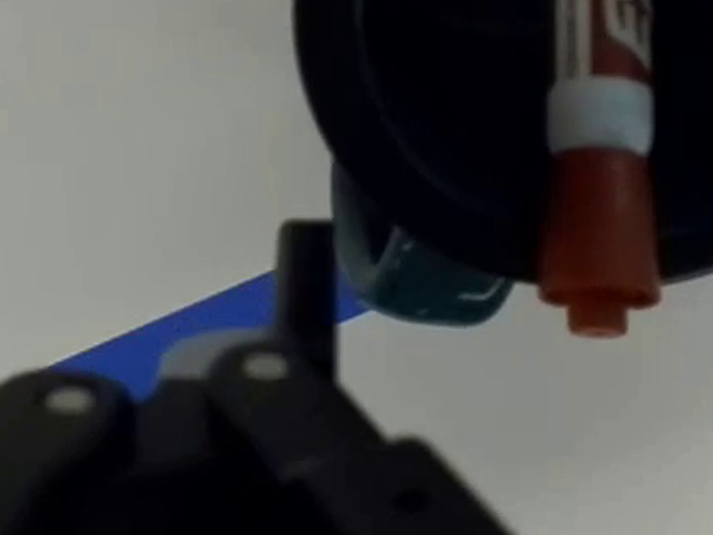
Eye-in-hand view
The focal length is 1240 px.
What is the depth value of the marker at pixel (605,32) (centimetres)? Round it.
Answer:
about 20 cm
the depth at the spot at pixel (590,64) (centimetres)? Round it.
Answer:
about 20 cm
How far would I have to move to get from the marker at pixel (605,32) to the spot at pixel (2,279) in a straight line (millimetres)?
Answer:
about 176 mm
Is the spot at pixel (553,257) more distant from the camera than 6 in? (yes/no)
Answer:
yes
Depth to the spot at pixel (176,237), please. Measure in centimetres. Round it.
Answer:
about 31 cm
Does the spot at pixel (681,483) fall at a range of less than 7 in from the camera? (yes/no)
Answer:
no
